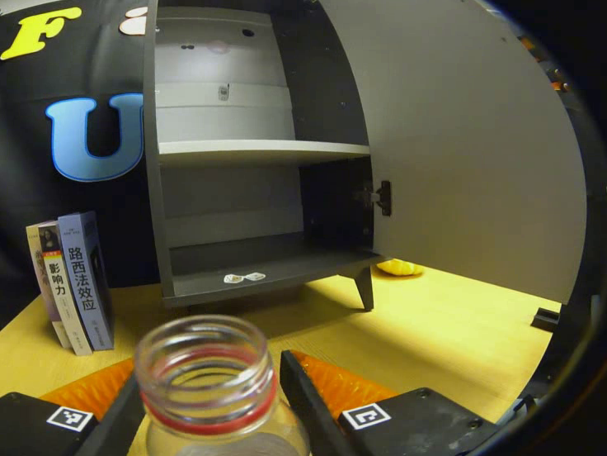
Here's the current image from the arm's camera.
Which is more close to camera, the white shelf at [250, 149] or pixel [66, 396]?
pixel [66, 396]
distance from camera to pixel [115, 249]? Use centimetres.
59 centimetres
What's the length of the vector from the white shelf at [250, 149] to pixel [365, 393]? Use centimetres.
31 centimetres
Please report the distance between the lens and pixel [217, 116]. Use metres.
0.54 metres
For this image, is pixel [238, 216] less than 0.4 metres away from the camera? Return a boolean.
false
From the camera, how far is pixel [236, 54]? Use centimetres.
56 centimetres
